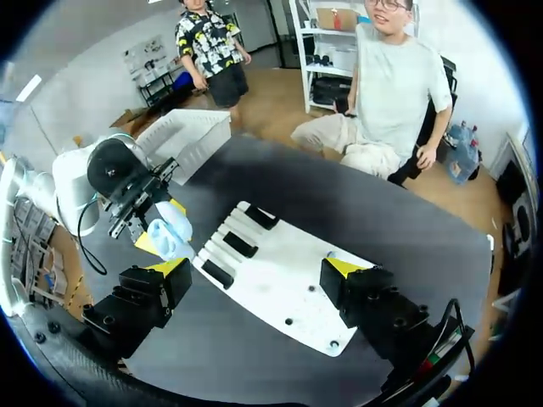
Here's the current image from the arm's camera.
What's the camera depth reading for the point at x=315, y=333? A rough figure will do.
20 centimetres
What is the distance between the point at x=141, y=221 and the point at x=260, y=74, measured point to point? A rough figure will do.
396 centimetres
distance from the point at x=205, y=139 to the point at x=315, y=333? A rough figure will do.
47 centimetres
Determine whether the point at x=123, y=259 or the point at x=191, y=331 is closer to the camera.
The point at x=191, y=331
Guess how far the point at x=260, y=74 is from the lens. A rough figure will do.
313 centimetres
